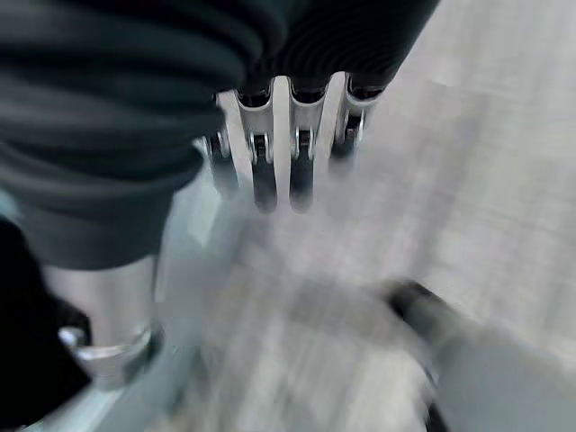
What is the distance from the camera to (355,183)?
0.530m

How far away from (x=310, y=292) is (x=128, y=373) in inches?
16.65

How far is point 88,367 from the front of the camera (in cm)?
12.0

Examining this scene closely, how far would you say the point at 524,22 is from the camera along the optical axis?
0.464 m

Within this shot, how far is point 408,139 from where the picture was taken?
0.507m

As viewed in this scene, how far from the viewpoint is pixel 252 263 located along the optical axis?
1.925 ft

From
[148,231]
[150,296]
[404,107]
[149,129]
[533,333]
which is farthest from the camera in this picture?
[404,107]

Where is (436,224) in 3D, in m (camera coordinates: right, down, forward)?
(0.267, -0.010, 0.472)

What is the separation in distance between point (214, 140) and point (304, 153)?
0.056m

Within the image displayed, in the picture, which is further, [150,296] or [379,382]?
[379,382]

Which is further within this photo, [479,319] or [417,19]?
[479,319]

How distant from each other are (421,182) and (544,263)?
20.6 cm

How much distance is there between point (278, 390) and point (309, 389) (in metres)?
0.060

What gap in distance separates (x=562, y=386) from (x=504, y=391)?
27 millimetres

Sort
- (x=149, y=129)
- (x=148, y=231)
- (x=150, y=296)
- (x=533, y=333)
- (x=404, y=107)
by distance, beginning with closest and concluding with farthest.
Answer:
(x=149, y=129)
(x=148, y=231)
(x=150, y=296)
(x=533, y=333)
(x=404, y=107)

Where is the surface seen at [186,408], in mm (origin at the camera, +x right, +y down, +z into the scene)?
(-186, 375, 601)

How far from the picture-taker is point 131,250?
83 mm

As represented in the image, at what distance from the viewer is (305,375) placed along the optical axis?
20.35 inches

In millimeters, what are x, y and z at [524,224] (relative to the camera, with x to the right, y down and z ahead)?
(376, -9, 430)

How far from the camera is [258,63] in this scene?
0.084 metres

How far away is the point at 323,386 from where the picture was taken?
1.650ft

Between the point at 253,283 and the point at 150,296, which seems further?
the point at 253,283

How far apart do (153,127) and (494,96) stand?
0.597 metres
